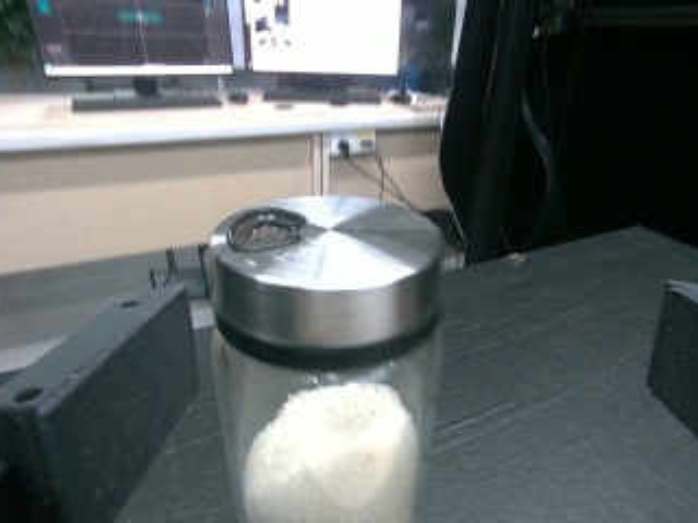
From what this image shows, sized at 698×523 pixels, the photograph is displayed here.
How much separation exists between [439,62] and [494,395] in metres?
1.78

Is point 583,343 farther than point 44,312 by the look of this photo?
No

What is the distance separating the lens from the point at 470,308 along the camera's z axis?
25.67 inches

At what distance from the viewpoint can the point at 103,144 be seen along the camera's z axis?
4.550 ft

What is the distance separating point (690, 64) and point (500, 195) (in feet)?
1.98

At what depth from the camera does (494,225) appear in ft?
4.88

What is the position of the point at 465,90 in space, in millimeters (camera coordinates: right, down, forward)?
(339, -495, 1349)

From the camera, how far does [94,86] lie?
1772 millimetres

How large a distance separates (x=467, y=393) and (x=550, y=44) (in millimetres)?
1129

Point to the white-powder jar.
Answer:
(326, 360)

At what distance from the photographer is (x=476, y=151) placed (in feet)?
4.76

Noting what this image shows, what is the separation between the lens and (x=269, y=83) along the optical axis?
1.80m

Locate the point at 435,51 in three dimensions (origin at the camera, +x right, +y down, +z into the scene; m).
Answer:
(0.359, -0.873, 1.942)

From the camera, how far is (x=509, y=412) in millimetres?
471

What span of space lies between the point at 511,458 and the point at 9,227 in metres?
1.52

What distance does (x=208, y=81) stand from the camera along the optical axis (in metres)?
1.82

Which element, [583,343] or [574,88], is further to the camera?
[574,88]

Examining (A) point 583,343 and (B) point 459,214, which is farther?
(B) point 459,214
